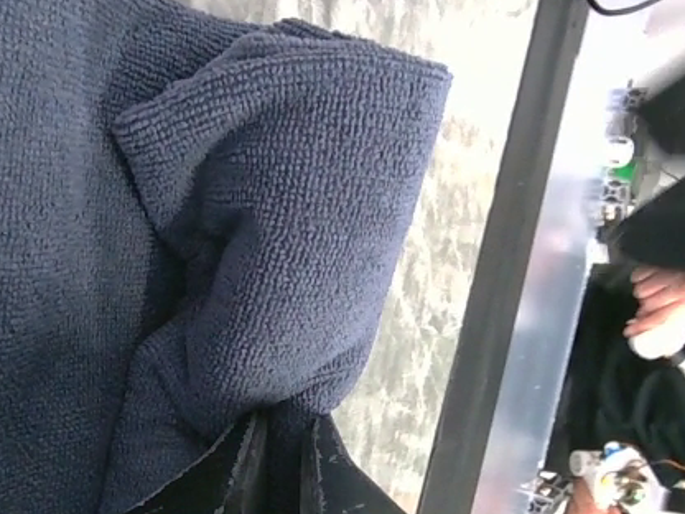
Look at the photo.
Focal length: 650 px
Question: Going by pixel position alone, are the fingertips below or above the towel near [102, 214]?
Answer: Below

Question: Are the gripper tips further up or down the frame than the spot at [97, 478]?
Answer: Up

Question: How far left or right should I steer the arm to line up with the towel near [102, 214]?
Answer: Left by 3.3 centimeters

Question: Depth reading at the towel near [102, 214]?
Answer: About 11.8 centimeters

